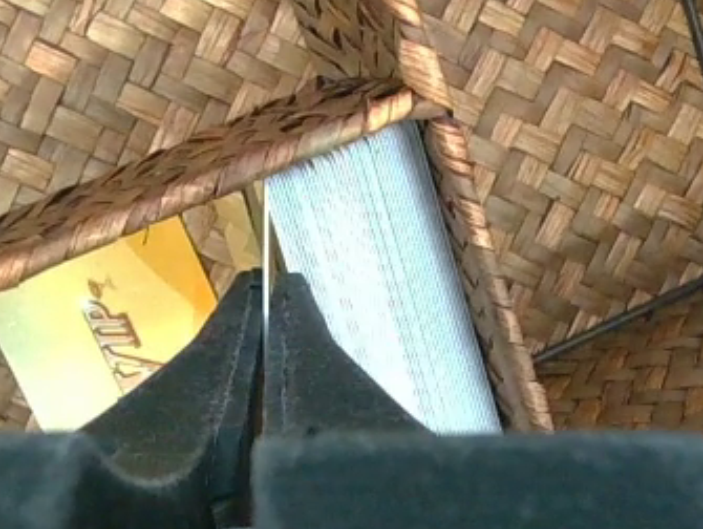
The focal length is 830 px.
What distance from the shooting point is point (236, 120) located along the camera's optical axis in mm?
200

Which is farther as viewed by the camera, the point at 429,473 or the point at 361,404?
the point at 361,404

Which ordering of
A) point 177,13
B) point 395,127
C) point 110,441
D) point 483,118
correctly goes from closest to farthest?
1. point 110,441
2. point 395,127
3. point 177,13
4. point 483,118

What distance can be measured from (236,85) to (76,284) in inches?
2.54

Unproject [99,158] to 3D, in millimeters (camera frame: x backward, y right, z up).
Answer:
(-203, -64, 27)

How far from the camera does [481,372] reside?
0.179 meters

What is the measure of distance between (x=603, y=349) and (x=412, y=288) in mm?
97

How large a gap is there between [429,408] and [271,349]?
0.255 ft

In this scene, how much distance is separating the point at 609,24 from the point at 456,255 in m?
0.105

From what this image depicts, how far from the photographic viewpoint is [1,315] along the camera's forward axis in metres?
0.201

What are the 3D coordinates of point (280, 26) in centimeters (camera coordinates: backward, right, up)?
(-20.7, -1.8, 6.2)

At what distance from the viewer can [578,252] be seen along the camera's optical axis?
0.243 meters

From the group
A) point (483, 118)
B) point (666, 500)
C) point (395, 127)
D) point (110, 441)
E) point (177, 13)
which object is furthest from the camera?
point (483, 118)

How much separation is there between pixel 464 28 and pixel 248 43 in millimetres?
60

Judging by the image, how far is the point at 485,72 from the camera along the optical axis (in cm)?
22.5

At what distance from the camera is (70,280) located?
0.668 feet

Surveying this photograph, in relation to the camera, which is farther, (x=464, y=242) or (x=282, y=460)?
(x=464, y=242)

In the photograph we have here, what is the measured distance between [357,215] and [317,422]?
85 millimetres

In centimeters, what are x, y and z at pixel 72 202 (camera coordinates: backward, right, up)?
(-17.7, -6.1, 1.4)

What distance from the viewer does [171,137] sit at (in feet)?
0.677

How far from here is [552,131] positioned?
0.766 feet

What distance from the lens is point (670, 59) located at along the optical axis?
23.8 centimetres

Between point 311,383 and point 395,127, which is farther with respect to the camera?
point 395,127
